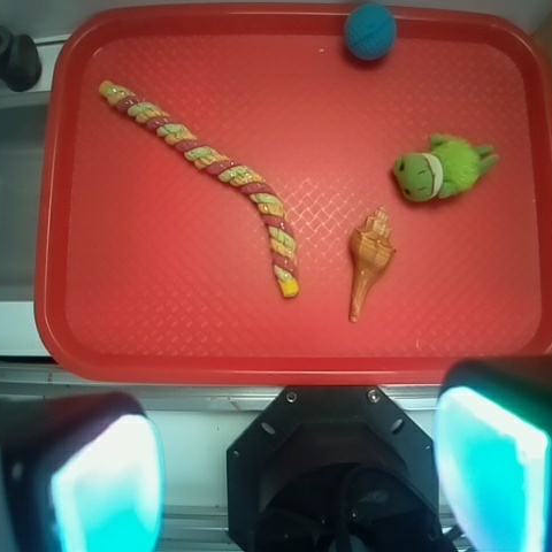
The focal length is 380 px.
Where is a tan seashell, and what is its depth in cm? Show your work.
Location: (369, 260)
Opposite edges: (353, 265), (389, 265)
Size in pixels = 389 − 353 = 36 px
Physical size ≈ 2.6 cm
Depth = focal length × physical size / size in pixels = 380 × 2.6 / 36 = 27.4 cm
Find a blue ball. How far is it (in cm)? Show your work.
Location: (369, 30)
Opposite edges: (344, 32), (397, 32)
Size in pixels = 397 − 344 = 53 px
Physical size ≈ 4.0 cm
Depth = focal length × physical size / size in pixels = 380 × 4.0 / 53 = 28.7 cm
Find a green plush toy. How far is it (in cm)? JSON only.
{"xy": [442, 169], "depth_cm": 25.9}
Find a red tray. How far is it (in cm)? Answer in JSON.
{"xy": [184, 323], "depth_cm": 28.7}
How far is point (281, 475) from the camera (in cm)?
22.2
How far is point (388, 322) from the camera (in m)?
0.29
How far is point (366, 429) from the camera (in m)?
0.26
